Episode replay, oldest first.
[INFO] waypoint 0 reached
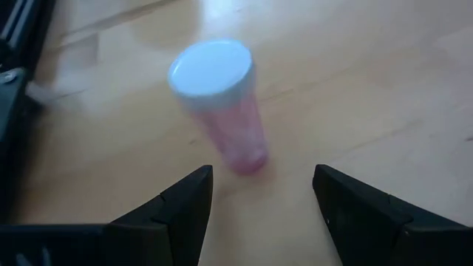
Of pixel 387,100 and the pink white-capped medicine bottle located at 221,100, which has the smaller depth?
the pink white-capped medicine bottle located at 221,100
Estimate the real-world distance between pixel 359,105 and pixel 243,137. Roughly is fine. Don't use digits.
three inches
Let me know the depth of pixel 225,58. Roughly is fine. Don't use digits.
three inches
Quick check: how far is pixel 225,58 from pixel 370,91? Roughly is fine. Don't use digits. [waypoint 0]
four inches
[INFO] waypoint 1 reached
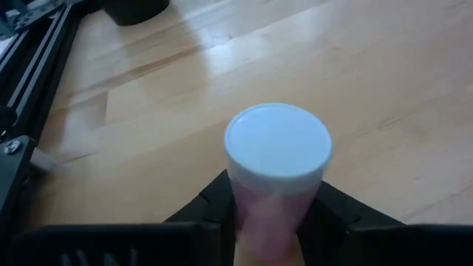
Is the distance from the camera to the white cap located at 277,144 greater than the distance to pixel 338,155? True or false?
false
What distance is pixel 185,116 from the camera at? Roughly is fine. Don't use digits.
seven inches
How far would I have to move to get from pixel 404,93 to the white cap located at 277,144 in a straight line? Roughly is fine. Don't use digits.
five inches
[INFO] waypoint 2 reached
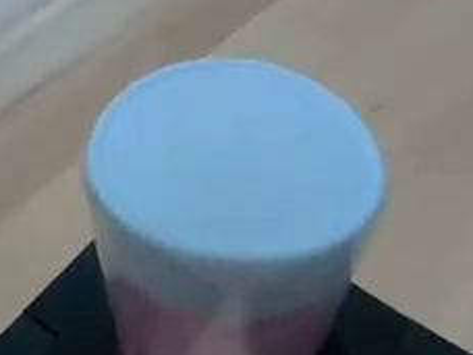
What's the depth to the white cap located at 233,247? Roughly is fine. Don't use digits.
two inches
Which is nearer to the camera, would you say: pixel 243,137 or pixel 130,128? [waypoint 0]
pixel 243,137
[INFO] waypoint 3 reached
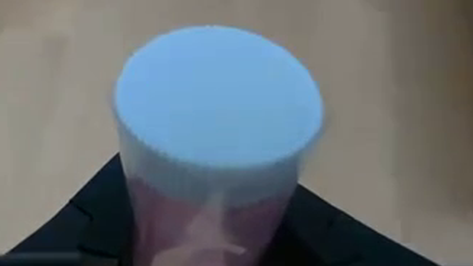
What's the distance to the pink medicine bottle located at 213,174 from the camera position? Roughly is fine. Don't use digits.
two inches
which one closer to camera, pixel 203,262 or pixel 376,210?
pixel 203,262
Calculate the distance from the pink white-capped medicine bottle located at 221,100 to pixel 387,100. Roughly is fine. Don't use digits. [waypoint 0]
four inches
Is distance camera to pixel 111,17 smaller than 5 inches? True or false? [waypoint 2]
false
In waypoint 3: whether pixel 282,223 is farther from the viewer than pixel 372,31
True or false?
false
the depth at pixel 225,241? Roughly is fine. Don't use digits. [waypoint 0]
four inches
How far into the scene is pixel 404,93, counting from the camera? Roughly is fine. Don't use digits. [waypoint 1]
five inches
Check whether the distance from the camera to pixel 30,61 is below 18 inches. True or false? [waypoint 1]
true
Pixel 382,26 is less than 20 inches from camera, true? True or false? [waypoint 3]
true
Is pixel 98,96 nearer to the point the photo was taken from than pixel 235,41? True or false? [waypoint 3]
false
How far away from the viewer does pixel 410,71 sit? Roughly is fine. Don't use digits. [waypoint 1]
six inches
